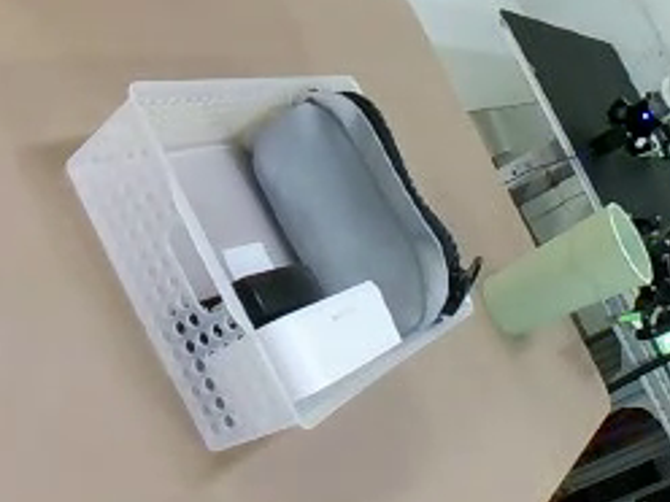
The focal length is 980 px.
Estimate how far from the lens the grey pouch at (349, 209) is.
Estimated at 701 millimetres.

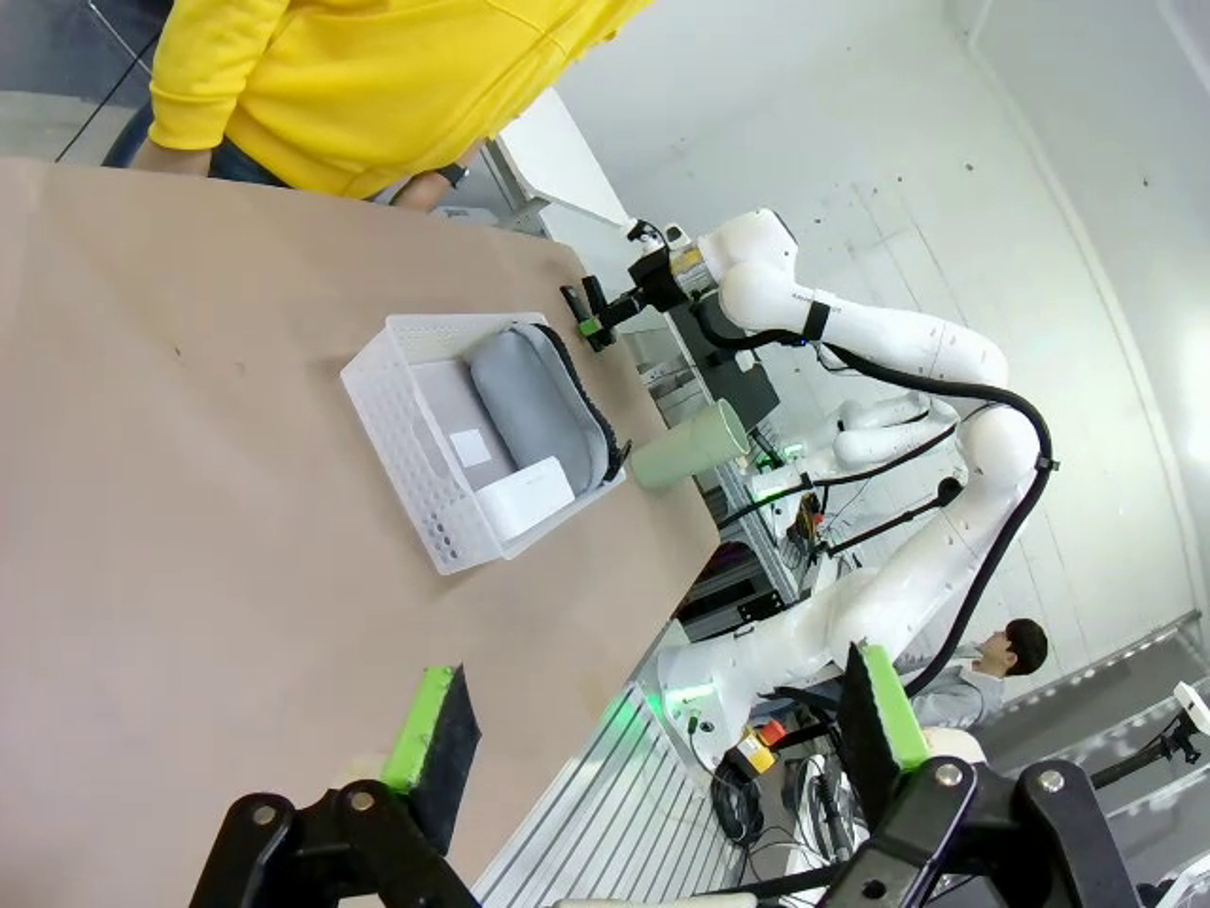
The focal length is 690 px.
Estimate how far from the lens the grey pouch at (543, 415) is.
Estimated at 701 millimetres.

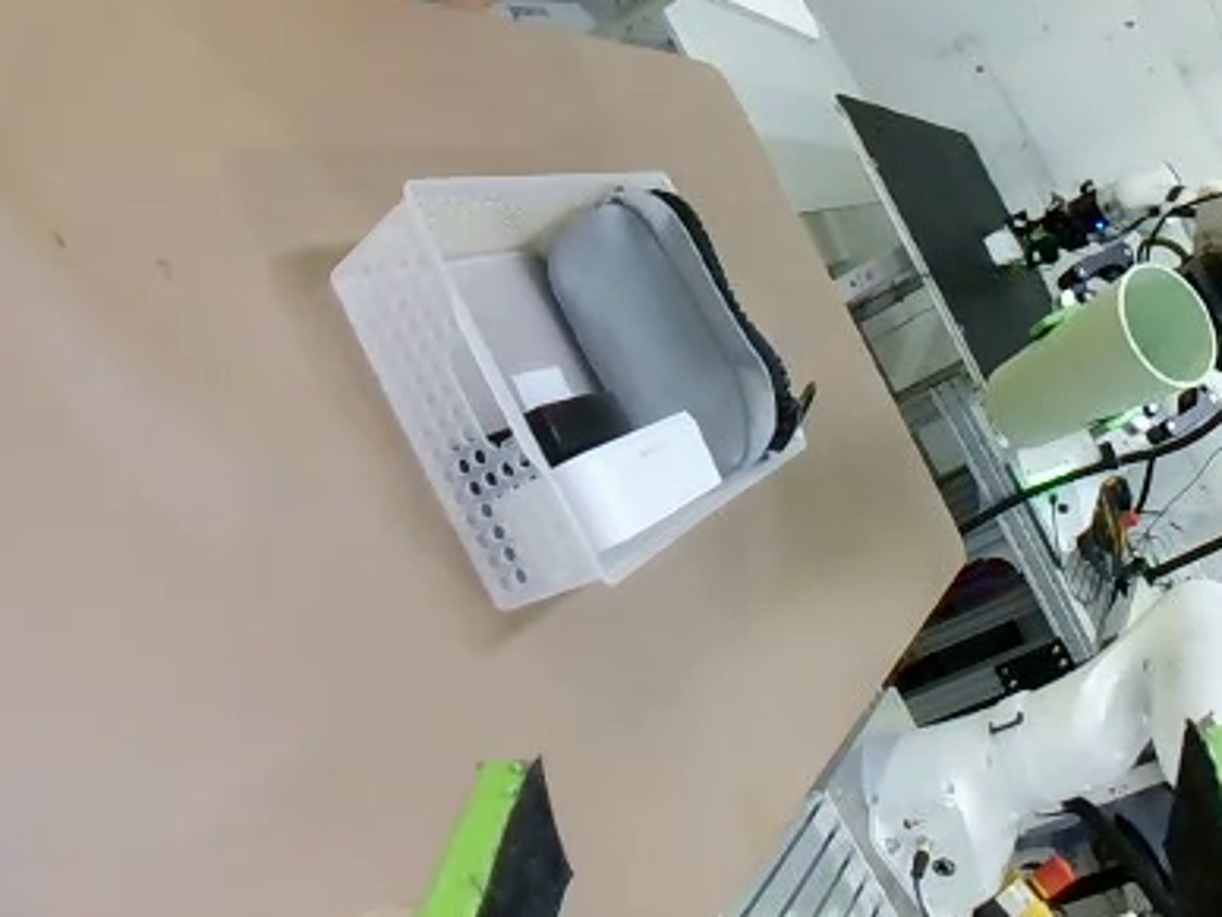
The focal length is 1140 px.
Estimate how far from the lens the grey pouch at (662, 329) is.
Estimated at 700 millimetres.

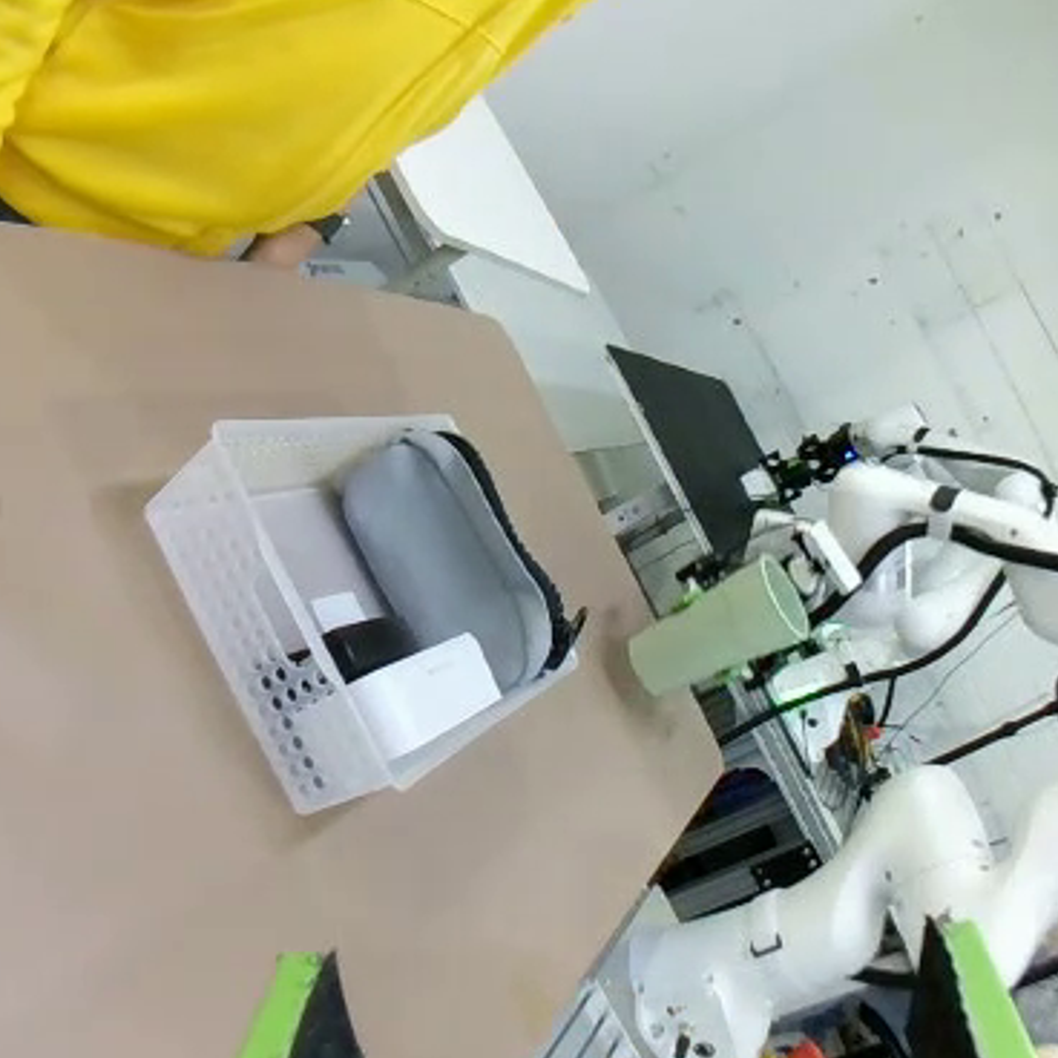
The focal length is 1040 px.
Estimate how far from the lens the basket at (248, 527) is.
Estimated at 513 millimetres.

